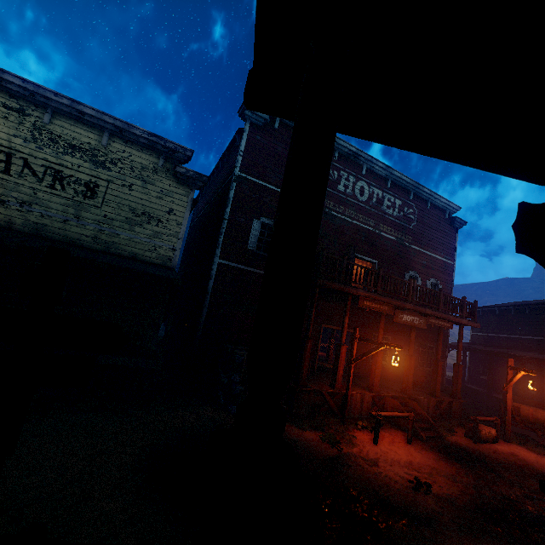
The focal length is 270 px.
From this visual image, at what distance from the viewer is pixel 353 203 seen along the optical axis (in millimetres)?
14906

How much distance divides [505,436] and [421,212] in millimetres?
12251

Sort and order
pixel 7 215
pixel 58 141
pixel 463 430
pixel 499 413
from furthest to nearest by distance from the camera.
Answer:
pixel 499 413 → pixel 463 430 → pixel 58 141 → pixel 7 215

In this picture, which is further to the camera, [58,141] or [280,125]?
[280,125]

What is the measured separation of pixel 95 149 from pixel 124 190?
5.29ft

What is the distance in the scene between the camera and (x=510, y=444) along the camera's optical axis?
1111cm

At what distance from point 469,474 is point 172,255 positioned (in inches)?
455

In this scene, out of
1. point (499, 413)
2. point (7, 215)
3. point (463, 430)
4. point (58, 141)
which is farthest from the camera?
point (499, 413)

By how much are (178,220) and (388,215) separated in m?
11.9

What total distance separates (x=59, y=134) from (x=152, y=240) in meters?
4.47

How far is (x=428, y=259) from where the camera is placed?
57.1 feet

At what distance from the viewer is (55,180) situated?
902cm

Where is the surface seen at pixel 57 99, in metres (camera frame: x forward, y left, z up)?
(8.91, 7.03, 5.67)

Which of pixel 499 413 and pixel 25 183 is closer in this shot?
pixel 25 183

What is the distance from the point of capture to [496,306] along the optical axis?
67.6 feet

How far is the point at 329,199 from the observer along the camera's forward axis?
1416cm

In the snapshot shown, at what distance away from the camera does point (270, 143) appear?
12.8 metres

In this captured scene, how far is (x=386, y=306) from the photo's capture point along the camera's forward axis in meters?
11.0

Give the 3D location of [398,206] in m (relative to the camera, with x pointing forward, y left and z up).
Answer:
(16.44, -7.58, 3.98)

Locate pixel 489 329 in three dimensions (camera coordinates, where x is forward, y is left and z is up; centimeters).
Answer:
(2128, -1693, -442)

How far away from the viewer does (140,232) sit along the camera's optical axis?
395 inches

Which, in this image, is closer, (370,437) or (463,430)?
(370,437)

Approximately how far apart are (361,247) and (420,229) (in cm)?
518
